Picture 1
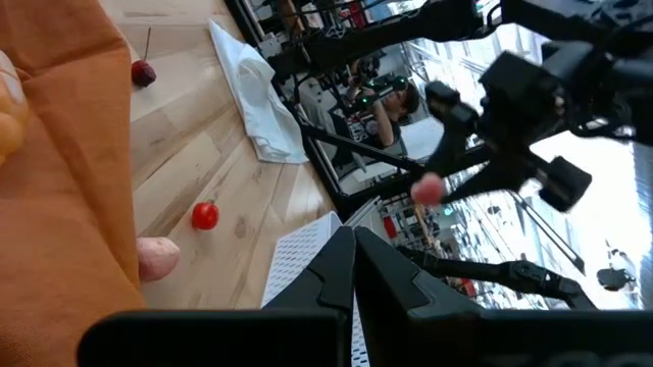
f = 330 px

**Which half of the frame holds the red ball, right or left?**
left

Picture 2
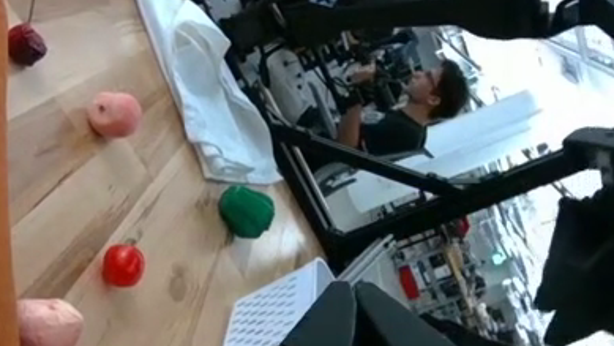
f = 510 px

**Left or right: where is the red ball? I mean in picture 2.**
left

